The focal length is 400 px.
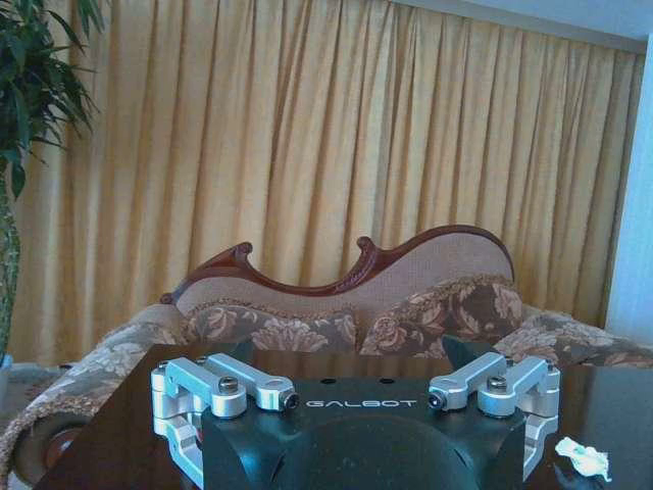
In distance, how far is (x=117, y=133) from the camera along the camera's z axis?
7.089ft

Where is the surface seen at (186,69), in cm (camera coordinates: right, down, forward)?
(-77.8, -99.2, 219.6)

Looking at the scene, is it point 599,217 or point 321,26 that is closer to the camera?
point 321,26

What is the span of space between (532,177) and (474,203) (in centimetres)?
44.9

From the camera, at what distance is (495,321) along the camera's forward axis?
1.715 m

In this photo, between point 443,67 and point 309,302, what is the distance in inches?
67.43

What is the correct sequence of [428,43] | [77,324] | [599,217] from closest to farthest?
[77,324], [428,43], [599,217]

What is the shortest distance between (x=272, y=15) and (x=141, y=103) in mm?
879

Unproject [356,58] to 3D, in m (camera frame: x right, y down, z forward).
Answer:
(0.168, -1.127, 2.352)

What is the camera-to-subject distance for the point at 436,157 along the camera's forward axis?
252.5cm

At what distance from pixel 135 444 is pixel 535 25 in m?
2.984

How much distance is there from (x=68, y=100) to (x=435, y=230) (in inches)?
68.42

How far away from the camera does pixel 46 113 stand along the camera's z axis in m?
1.785

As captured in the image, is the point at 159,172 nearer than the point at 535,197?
Yes

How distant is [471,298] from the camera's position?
1726mm

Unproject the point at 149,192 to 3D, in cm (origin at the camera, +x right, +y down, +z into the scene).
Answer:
(-98.8, -32.3, 222.2)

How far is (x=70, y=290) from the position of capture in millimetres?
2180

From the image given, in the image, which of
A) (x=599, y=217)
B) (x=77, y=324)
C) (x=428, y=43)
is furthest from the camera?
(x=599, y=217)

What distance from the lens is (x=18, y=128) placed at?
142.5cm

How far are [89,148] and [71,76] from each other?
1.985ft

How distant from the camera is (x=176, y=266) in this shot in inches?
90.09

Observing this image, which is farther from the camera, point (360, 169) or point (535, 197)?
point (535, 197)

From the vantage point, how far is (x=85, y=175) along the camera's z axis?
7.062ft
